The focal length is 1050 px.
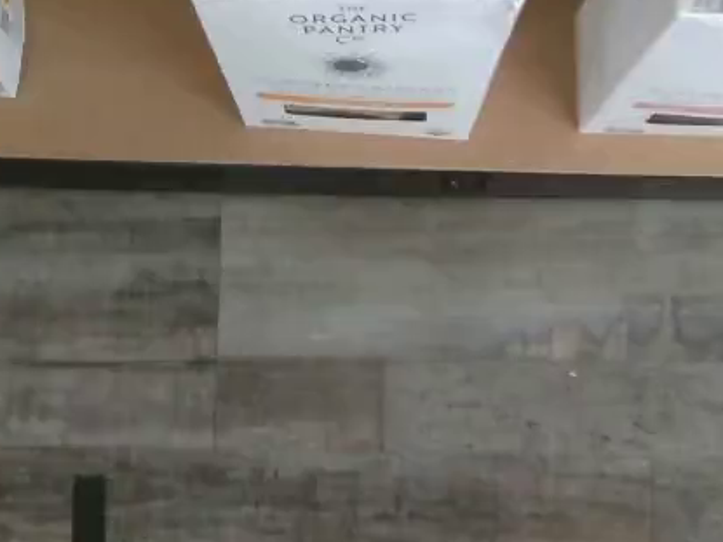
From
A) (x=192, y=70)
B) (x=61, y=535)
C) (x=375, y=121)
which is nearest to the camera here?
(x=375, y=121)

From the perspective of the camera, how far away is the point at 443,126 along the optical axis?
0.533 m

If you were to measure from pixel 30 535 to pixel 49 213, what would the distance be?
0.188m

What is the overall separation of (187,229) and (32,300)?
0.331 feet

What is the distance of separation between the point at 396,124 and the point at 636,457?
23.7cm

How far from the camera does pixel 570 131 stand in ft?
1.829

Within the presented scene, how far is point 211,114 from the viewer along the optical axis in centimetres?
56.0

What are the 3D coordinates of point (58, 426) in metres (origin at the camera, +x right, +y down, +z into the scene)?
(-0.176, 0.090, 0.607)

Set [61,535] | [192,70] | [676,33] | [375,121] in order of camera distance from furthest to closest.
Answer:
[61,535], [192,70], [375,121], [676,33]

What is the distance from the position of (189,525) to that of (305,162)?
8.58 inches

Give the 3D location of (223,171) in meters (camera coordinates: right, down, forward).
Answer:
(-0.076, -0.055, 0.577)

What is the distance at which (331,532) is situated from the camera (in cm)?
59.9

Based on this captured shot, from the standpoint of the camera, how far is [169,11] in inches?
22.31

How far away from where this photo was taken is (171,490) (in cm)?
60.2

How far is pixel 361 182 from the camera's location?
1.964 feet

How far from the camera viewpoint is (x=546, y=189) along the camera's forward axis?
601 mm

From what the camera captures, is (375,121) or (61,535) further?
(61,535)

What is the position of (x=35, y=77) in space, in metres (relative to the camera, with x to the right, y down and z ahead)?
(-0.176, -0.104, 0.561)

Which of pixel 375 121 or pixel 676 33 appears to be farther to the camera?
pixel 375 121

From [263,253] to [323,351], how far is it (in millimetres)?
68

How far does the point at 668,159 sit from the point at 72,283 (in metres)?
0.345

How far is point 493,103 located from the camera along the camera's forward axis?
22.05 inches

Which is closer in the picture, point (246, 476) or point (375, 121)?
point (375, 121)
